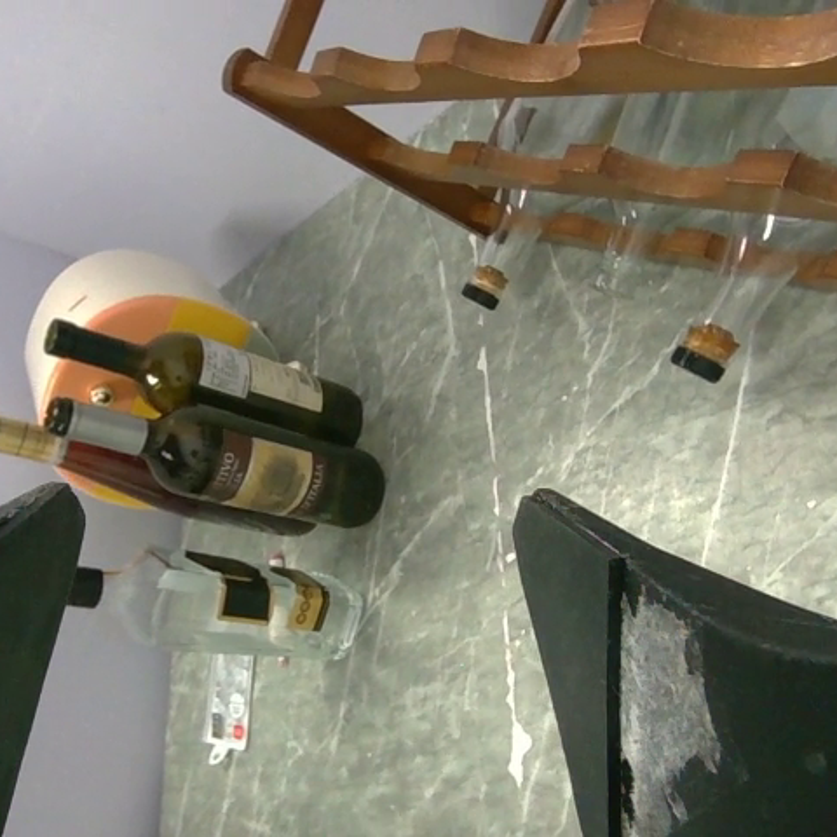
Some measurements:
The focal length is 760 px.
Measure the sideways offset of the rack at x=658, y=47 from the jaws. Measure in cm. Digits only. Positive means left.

-11.1

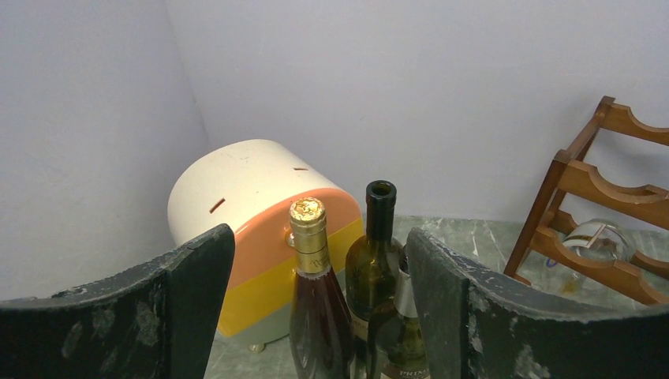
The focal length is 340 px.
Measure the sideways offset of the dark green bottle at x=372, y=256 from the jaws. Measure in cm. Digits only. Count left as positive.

-4.6

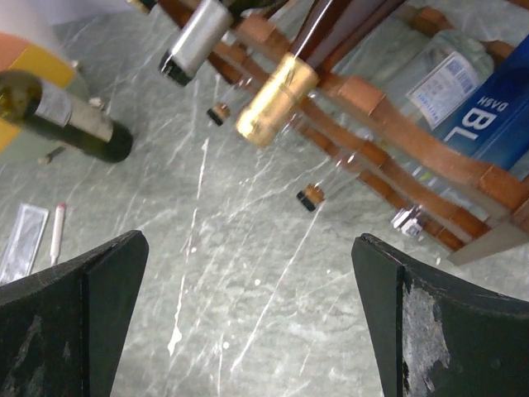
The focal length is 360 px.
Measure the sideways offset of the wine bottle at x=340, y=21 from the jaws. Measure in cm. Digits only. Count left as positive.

-5.4

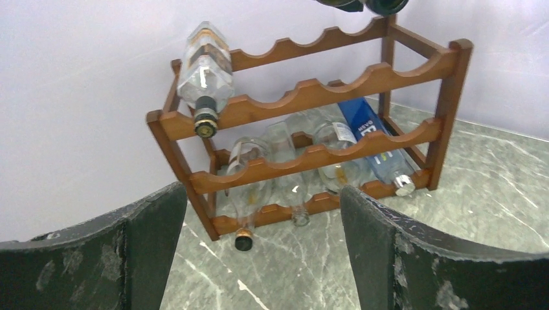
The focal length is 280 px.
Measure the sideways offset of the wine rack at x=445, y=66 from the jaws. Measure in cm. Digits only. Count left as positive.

-23.3

